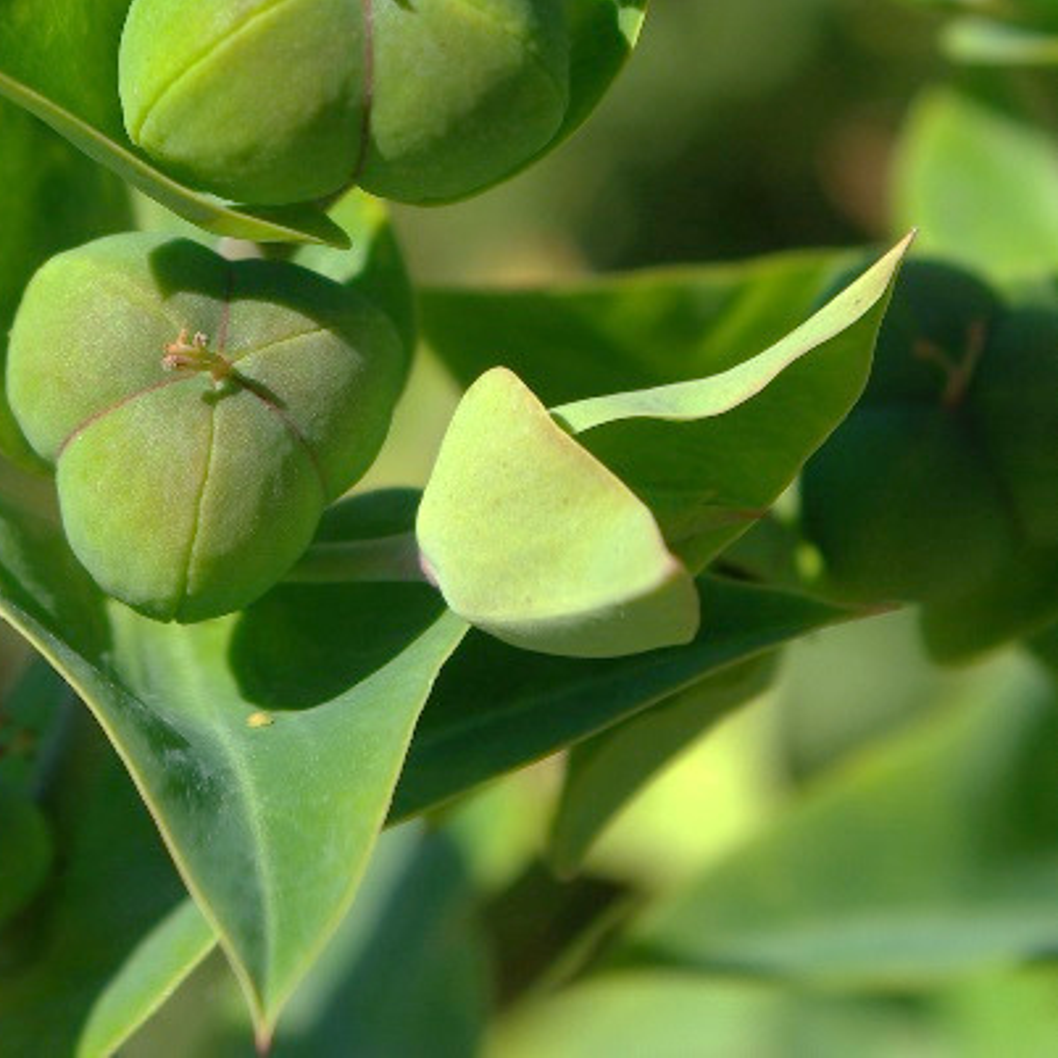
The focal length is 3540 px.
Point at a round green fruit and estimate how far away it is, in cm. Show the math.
Pixel: (346, 17)
Opposite edges: (130, 11), (561, 27)
Apparent size = sqrt((561 - 130)^2 + (27 - 11)^2) = 431 px
True size ≈ 1.3 cm
Depth = focal length * true size / apparent size = 3540 * 1.3 / 431 = 10.7 cm
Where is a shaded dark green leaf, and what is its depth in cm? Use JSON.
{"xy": [217, 738], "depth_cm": 10.9}
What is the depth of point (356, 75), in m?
0.102
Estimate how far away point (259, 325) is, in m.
0.108
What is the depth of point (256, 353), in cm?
10.7
